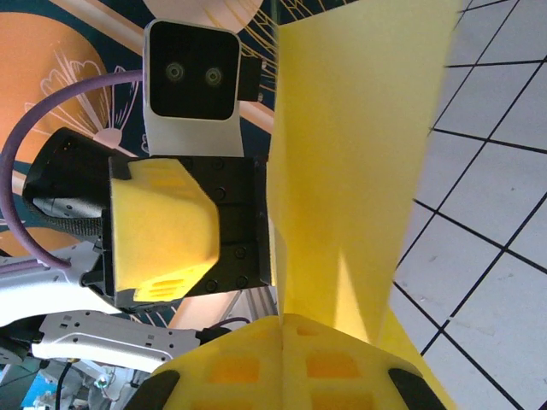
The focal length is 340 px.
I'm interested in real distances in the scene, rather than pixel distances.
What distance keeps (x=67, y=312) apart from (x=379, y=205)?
0.446m

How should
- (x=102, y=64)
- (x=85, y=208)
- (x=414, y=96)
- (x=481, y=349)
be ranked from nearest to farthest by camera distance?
(x=414, y=96) < (x=85, y=208) < (x=481, y=349) < (x=102, y=64)

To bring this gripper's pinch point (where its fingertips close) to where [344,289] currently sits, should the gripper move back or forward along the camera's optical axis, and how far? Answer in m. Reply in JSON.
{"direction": "forward", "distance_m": 0.030}

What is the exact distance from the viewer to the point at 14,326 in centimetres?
38.1

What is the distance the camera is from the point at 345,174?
0.117 meters

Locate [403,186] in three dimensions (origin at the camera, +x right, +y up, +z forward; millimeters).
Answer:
(41, 7, 107)

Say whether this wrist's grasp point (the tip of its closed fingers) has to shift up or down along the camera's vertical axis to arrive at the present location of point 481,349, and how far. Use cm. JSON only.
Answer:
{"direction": "down", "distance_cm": 9.1}

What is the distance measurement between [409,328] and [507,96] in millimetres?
292

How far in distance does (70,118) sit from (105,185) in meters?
0.499

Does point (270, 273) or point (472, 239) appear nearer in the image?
point (270, 273)

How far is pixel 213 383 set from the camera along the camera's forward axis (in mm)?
61

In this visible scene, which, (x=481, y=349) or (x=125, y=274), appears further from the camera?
(x=481, y=349)

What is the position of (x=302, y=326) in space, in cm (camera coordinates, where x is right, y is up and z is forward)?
(0.7, -2.9, 8.1)

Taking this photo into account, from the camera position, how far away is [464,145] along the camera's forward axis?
41.6 cm

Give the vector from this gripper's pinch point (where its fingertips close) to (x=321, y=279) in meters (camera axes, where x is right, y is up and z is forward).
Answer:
(0.016, 0.007, 0.036)

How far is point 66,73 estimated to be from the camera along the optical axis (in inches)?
23.35

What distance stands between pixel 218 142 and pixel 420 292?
0.309 m

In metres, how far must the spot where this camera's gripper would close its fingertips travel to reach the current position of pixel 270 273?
0.073

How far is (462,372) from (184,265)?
31.8 centimetres

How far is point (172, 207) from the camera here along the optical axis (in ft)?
0.299

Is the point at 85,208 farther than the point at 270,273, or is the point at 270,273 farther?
the point at 85,208

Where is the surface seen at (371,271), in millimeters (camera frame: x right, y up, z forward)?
(34, -22, 116)

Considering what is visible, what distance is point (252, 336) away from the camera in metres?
0.077

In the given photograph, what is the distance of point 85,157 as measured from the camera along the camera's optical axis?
0.690 feet

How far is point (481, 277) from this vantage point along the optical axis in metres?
0.326

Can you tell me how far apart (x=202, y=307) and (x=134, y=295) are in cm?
76.4

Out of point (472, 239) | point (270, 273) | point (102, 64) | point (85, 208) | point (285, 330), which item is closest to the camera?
point (285, 330)
